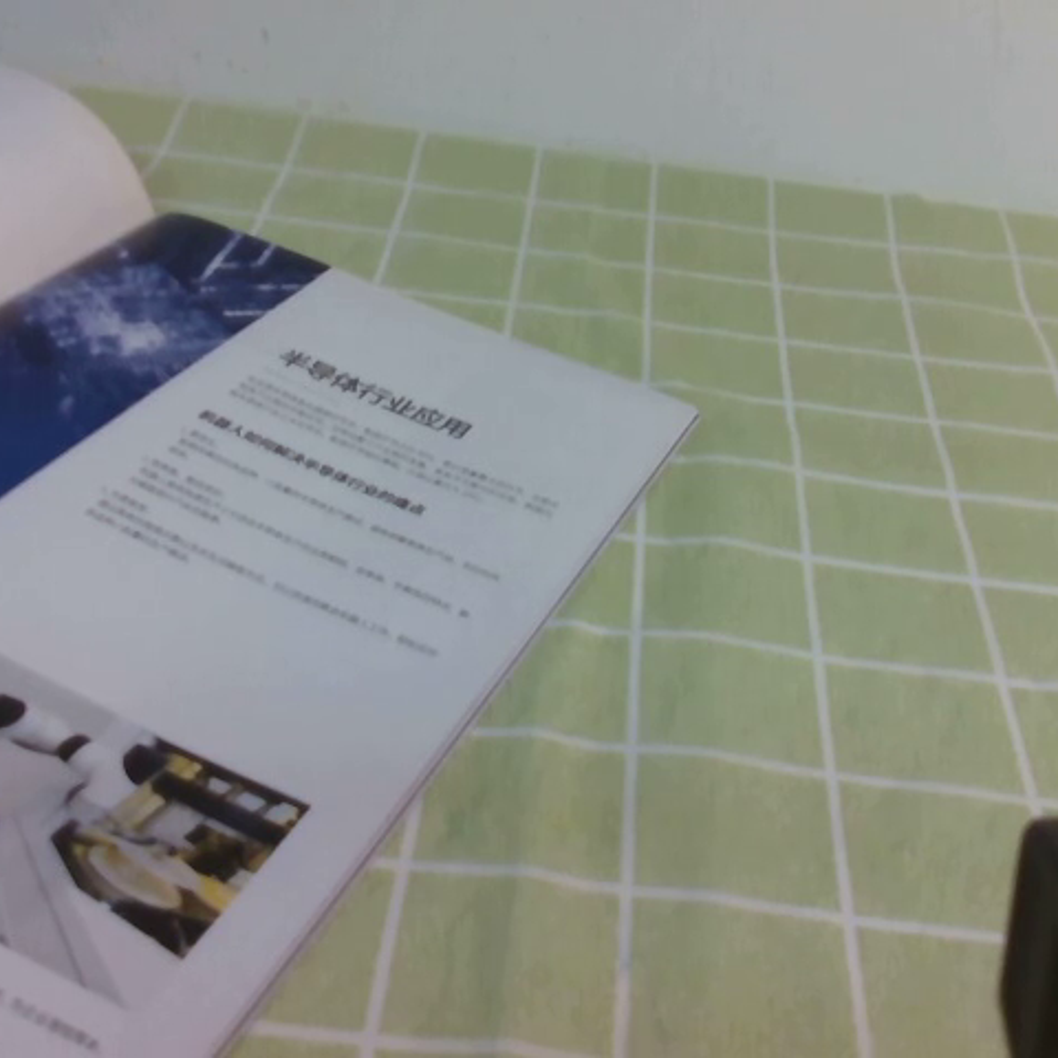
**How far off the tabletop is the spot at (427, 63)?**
It's 0.026 metres up.

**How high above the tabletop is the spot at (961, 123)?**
Its height is 0.034 metres.

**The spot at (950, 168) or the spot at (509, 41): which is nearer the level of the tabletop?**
The spot at (950, 168) is lower.

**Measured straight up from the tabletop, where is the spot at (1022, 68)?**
Its height is 0.059 metres.

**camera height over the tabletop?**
It's 0.237 metres up.

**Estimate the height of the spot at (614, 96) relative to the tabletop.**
It's 0.024 metres up.

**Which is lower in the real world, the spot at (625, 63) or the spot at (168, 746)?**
It's the spot at (168, 746).

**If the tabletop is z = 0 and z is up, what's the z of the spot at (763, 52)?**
Its height is 0.050 metres.

